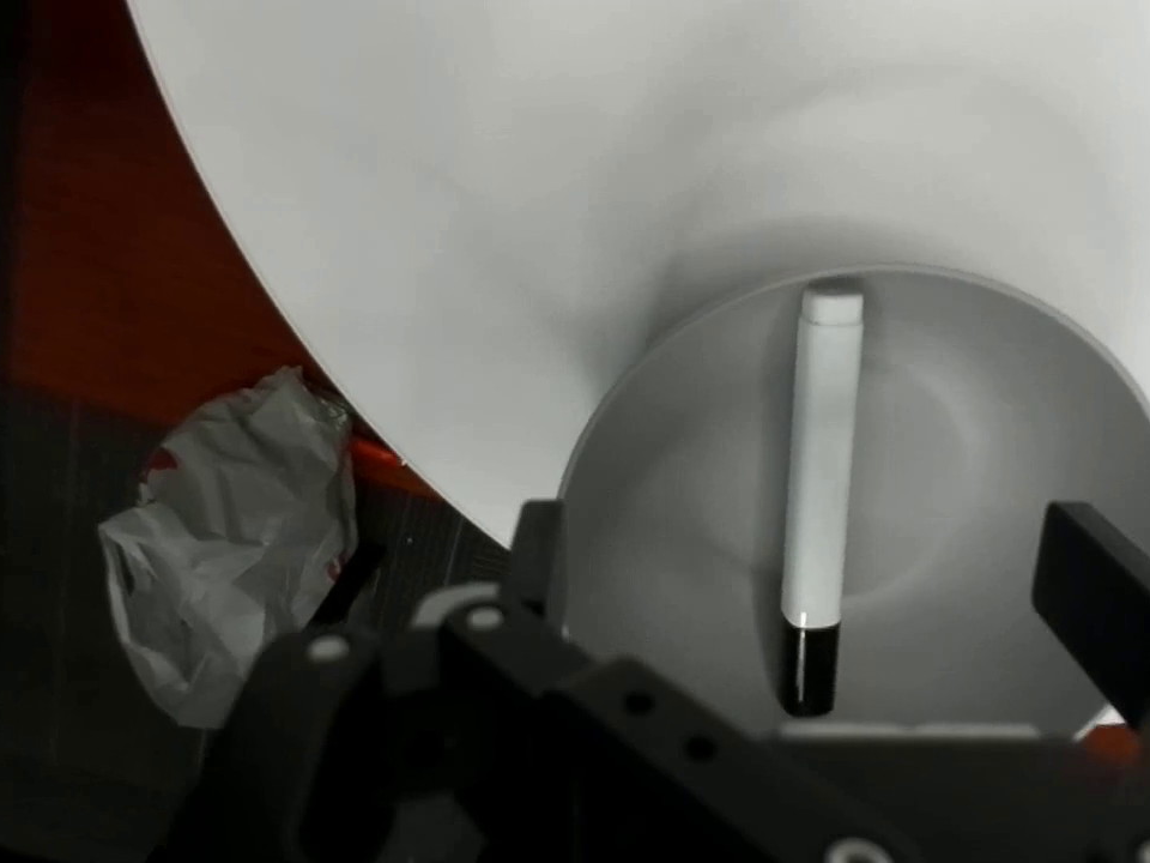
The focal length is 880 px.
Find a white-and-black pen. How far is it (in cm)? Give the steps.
Location: (821, 480)
Edges: (787, 499), (847, 503)
Apparent size = √((847 − 787)² + (503 − 499)²) = 60 px
Real size ≈ 1.8 cm
Depth = focal length × real size ÷ apparent size = 880 × 1.8 ÷ 60 = 26.4 cm
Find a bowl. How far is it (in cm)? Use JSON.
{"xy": [950, 505], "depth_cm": 29.7}
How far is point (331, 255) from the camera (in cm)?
28.2
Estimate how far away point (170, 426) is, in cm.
112.4
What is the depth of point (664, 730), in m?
0.087
